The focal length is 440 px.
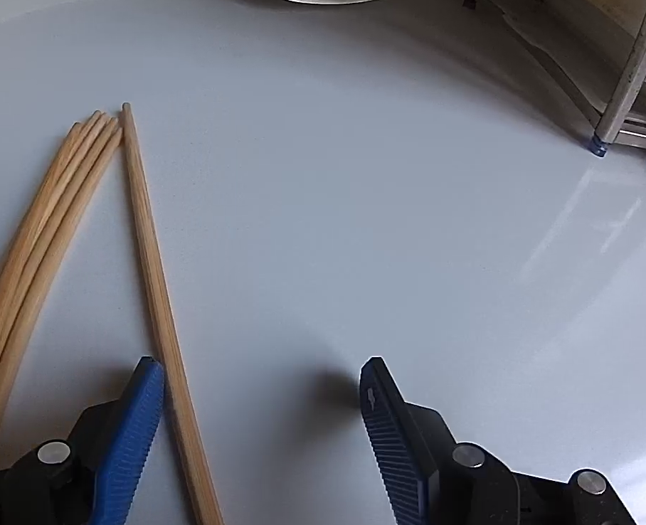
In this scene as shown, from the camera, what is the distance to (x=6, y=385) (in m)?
0.11

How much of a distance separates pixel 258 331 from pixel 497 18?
309 mm

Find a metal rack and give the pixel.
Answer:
[628, 19]

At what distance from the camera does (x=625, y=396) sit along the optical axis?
13.2 cm

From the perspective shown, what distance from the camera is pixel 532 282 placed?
15.8 centimetres

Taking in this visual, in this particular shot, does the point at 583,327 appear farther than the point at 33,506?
Yes

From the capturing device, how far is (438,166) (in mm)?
191

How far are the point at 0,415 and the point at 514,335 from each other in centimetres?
17.3

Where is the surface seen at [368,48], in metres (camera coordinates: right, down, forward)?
(0.032, -0.136, 0.256)

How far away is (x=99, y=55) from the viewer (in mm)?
237

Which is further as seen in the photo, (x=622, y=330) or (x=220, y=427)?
(x=622, y=330)

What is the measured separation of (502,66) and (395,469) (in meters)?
0.28

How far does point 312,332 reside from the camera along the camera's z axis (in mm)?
137

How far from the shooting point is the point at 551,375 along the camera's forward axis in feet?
0.44

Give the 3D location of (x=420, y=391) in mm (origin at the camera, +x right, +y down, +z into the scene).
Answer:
(31, 39, 129)

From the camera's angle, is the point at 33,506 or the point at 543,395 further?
the point at 543,395

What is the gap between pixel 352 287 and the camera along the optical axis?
0.15 m

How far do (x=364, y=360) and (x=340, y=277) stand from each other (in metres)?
0.03
